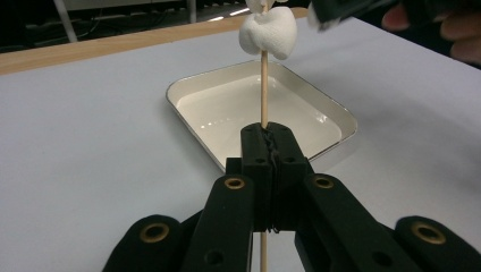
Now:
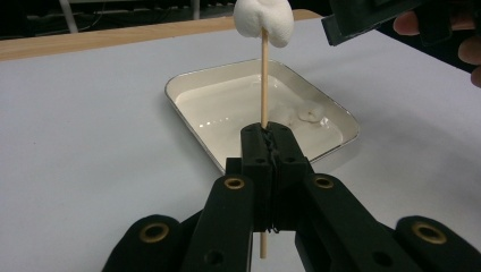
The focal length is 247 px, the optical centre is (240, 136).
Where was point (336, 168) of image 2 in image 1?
[335, 164]
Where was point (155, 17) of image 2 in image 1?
[153, 20]
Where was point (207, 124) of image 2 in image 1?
[208, 124]
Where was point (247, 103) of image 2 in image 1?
[247, 104]
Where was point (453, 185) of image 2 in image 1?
[451, 176]
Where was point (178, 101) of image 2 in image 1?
[179, 105]
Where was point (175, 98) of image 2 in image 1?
[176, 102]
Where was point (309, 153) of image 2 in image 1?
[307, 151]
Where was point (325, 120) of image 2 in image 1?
[323, 118]
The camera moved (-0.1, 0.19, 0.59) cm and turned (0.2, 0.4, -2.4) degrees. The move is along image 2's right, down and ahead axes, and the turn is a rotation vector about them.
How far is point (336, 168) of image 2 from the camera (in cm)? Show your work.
Match in image 1: (335, 164)
Lens distortion: small
Without the rotation = (335, 164) rotated by (-0.2, -0.4, 2.4) degrees = (332, 169)
Disparity in x = 332 - 336 = -4 px, too small to triangulate
Estimated depth ≈ 21.6 cm
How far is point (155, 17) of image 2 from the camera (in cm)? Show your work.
Match in image 1: (153, 20)
Lens distortion: small
Without the rotation = (153, 20) rotated by (-0.2, -0.4, 2.4) degrees = (156, 17)
Disparity in x = 156 - 155 = 1 px, too small to triangulate
Estimated depth ≈ 183.9 cm
